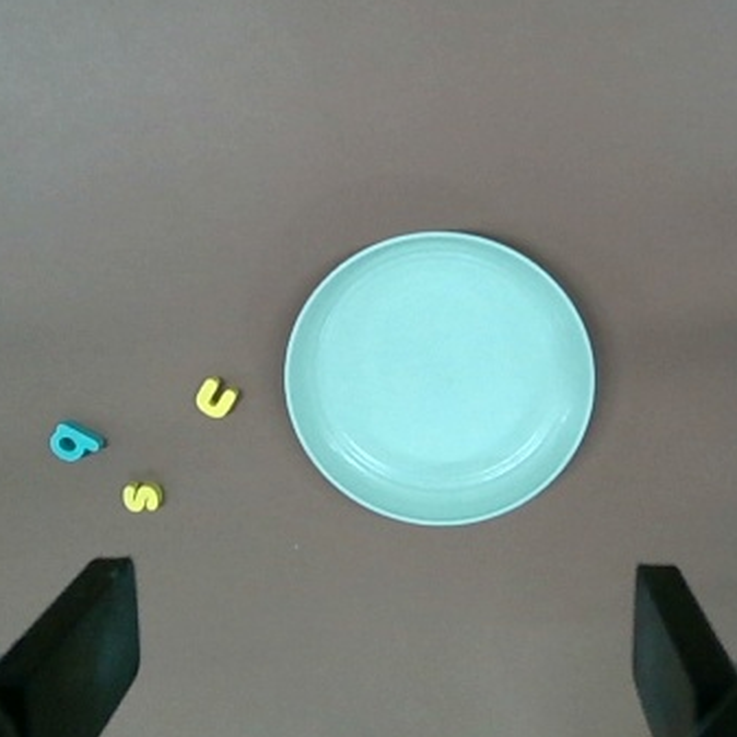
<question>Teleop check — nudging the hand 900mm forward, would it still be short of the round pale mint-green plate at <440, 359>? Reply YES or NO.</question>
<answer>NO</answer>
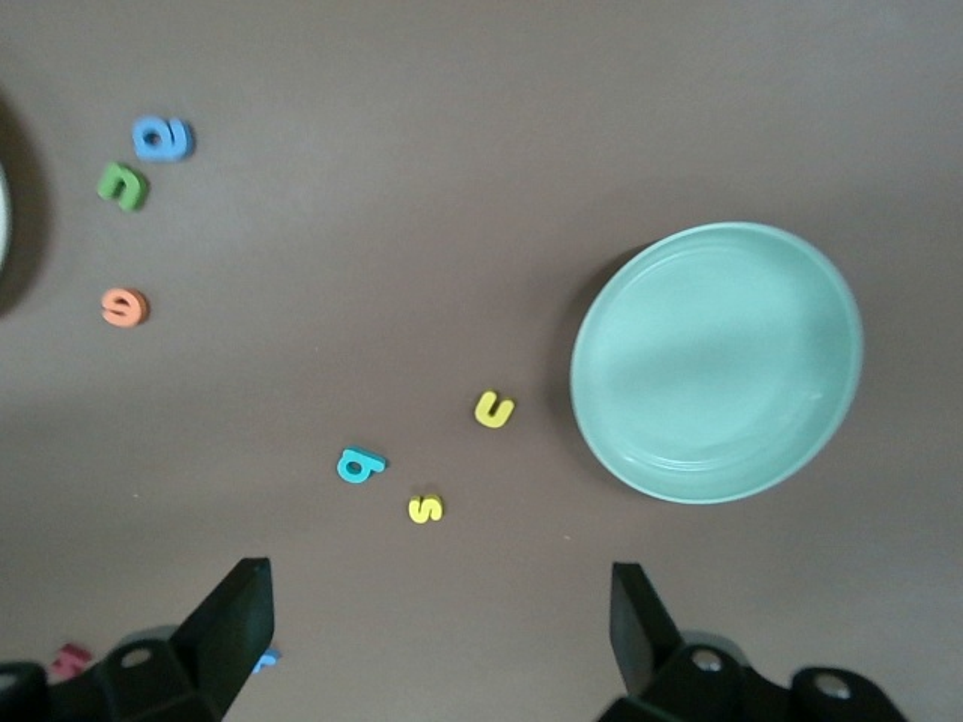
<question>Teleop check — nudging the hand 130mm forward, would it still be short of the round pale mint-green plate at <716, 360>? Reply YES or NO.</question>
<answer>YES</answer>
